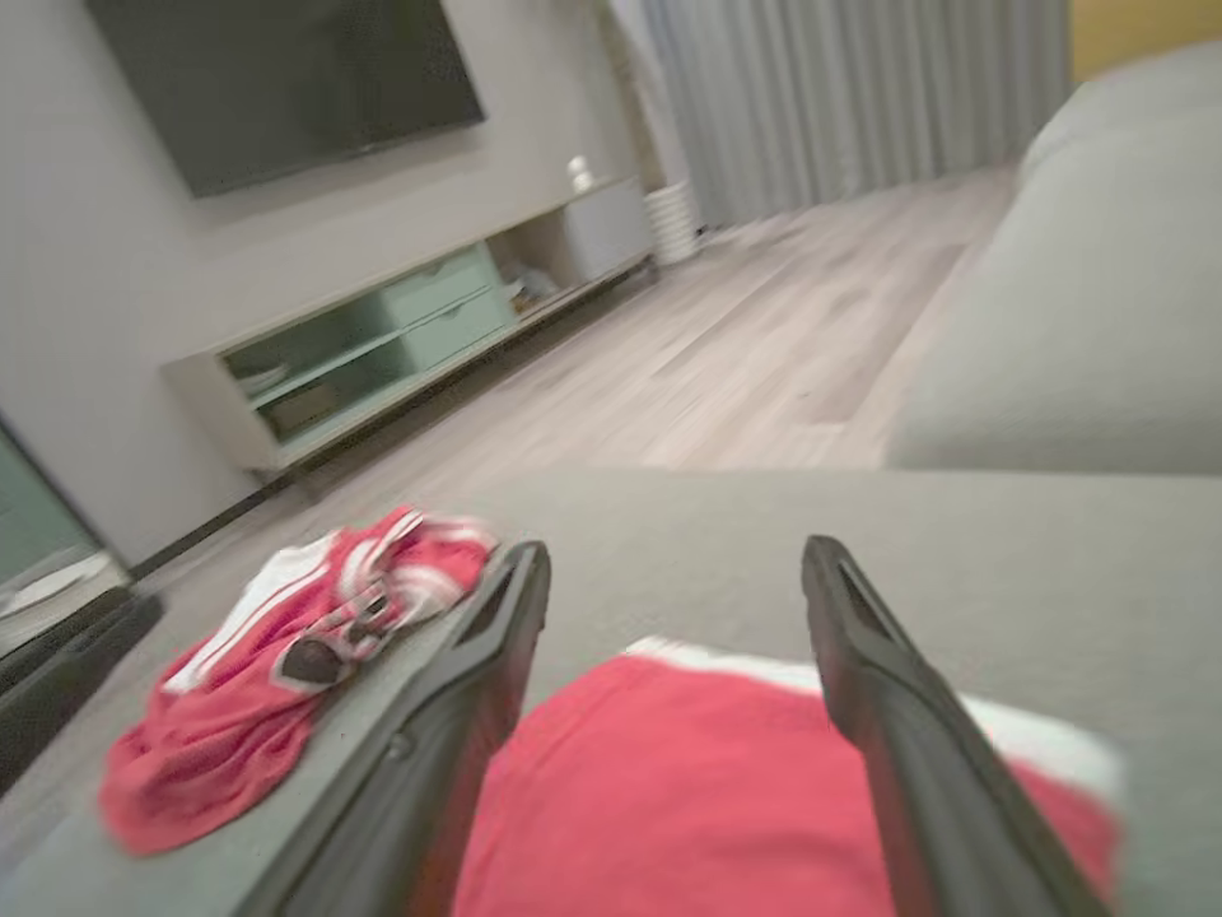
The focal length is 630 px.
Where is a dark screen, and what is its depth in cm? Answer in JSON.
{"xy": [285, 77], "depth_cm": 193.8}
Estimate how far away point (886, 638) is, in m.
0.086
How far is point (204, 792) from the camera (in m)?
0.312
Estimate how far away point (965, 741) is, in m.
0.068
